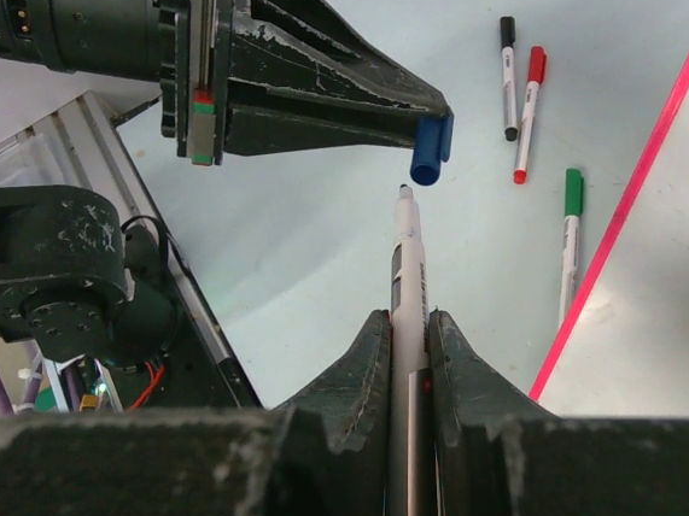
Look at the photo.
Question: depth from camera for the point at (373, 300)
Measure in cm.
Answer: About 38.4 cm.

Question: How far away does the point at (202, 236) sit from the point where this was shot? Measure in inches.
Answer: About 18.0 in.

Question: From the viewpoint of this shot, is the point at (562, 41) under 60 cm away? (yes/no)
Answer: Yes.

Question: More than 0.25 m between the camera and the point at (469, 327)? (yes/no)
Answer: Yes.

